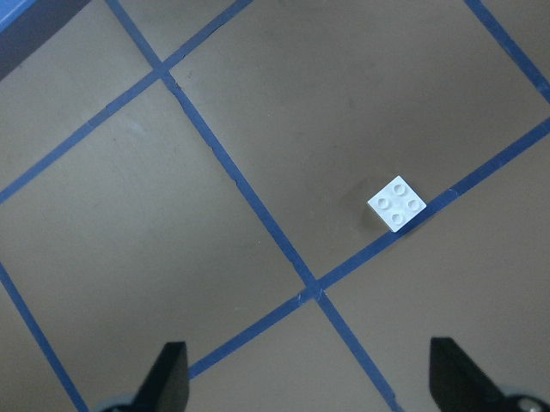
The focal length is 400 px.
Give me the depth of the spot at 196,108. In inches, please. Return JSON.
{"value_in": 13.9}
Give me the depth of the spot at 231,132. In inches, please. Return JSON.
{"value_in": 13.7}
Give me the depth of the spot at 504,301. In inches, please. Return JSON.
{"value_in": 12.2}
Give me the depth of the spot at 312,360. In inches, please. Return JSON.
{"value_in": 13.1}
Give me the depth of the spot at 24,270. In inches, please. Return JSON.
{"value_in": 14.8}
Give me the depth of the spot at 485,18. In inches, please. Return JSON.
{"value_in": 12.5}
